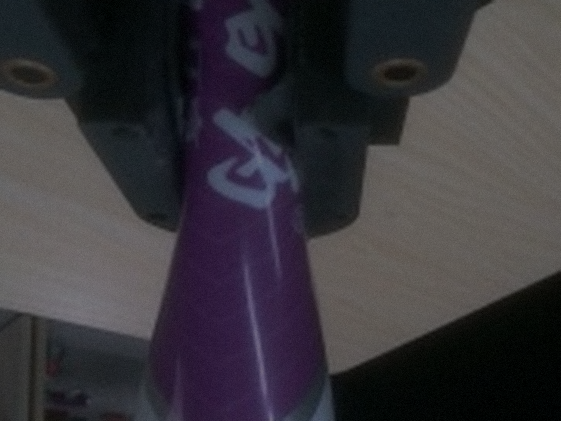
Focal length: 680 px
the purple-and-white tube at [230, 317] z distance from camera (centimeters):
8.6
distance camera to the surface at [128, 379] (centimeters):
246.8
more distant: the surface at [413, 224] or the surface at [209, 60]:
surface at [413, 224]
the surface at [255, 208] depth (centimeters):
8.6
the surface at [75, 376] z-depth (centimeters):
236.4
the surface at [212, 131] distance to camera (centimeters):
8.5
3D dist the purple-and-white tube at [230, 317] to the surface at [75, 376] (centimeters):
244.9
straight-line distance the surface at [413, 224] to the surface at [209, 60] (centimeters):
34.1
